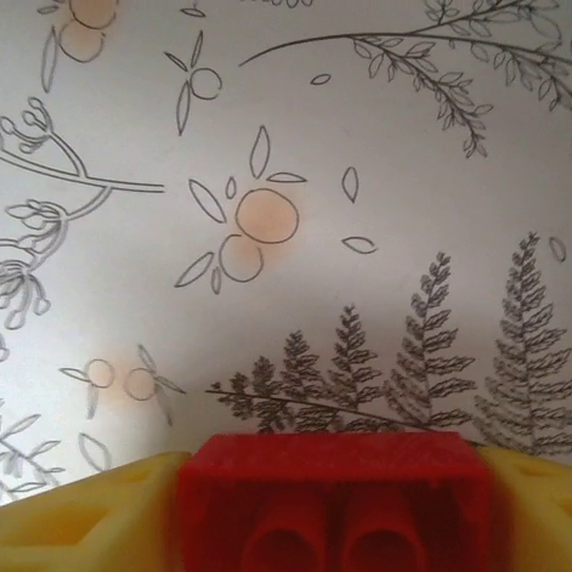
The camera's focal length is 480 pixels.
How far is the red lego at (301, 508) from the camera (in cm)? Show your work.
Actual span: about 4.9 cm
Opposite edges: (179, 508), (488, 508)
Span in the image = 488 - 179 = 309 px
Distance from the camera = focal length * actual span / span in the image = 480 * 4.9 / 309 = 7.6 cm
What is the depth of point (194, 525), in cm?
7.5
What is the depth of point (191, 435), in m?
0.097
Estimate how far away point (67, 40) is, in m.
0.098
